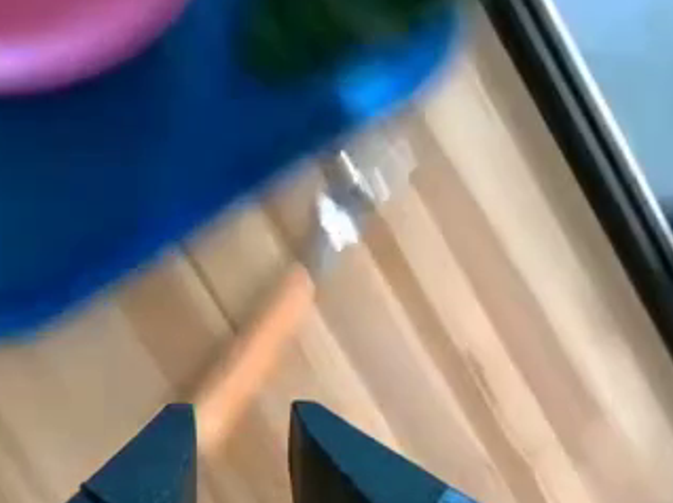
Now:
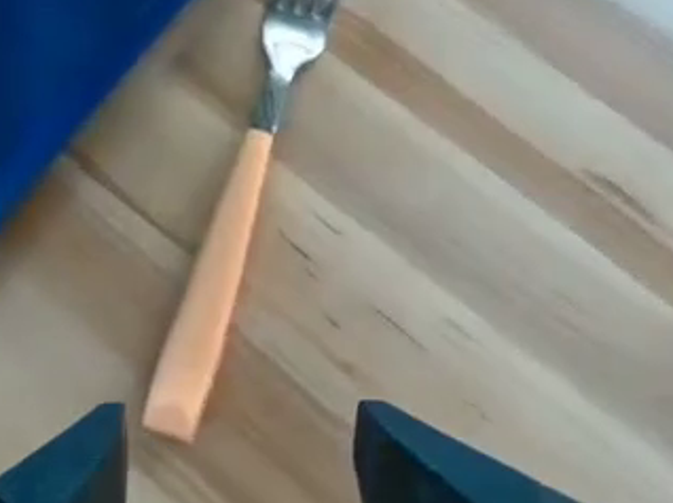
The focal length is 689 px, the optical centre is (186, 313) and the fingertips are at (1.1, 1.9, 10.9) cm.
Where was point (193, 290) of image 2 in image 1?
[232, 356]
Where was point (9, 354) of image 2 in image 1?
[93, 359]
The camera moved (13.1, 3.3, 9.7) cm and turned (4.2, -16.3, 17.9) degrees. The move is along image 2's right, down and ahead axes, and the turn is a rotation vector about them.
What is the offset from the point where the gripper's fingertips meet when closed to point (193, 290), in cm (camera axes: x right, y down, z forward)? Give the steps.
Same point in image 1: (232, 356)
Lens distortion: small
Without the rotation = (232, 356) rotated by (-4.2, 16.3, -17.9) degrees = (457, 361)
Disparity in x = 457 − 193 = 264 px
Pixels from centre = 457 − 186 = 271 px
Depth = (focal length × move right − pixels from centre × move ahead) ÷ disparity = (689 × 13.1 − 271 × 9.7) ÷ 264 = (9025.9 − 2628.7) ÷ 264 = 6397.2 ÷ 264 = 24.2 cm
Right of the camera = (x − centre x) × depth ÷ focal length = (193 − 186) × 24.2 ÷ 689 = 0.2 cm
Down from the camera = (y − centre y) × depth ÷ focal length = (290 − 313) × 24.2 ÷ 689 = -0.8 cm
From the fingertips = (right, down, depth) − fingertips = (0.2, -0.8, 24.2) − (1.1, 1.9, 10.9) = (-0.9, -2.7, 13.3) cm
Between the fingers? no
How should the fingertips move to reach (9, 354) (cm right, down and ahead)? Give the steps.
Same point in image 1: (93, 359)
Lens distortion: small
Without the rotation = (93, 359) rotated by (-4.2, 16.3, -17.9) degrees = (314, 406)
Disparity in x = 314 − 9 = 305 px
Pixels from centre = 314 − 186 = 128 px
Depth = (focal length × move right − pixels from centre × move ahead) ÷ disparity = (689 × 13.1 − 128 × 9.7) ÷ 305 = (9025.9 − 1241.6) ÷ 305 = 7784.3 ÷ 305 = 25.5 cm
Right of the camera = (x − centre x) × depth ÷ focal length = (9 − 186) × 25.5 ÷ 689 = -6.6 cm
Down from the camera = (y − centre y) × depth ÷ focal length = (354 − 313) × 25.5 ÷ 689 = 1.5 cm
From the fingertips = (right, down, depth) − fingertips = (-6.6, 1.5, 25.5) − (1.1, 1.9, 10.9) = (-7.7, -0.4, 14.6) cm
Between the fingers? no
